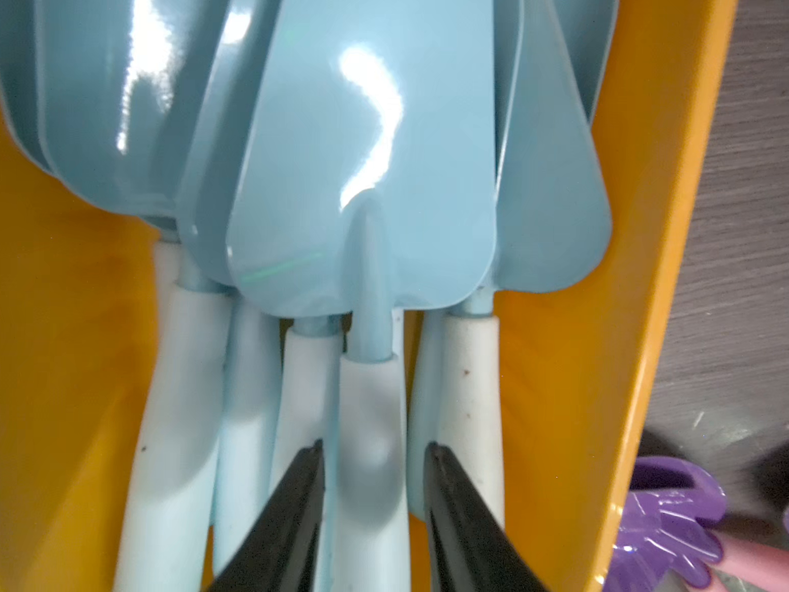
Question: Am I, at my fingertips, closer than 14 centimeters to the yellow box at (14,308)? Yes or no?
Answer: yes

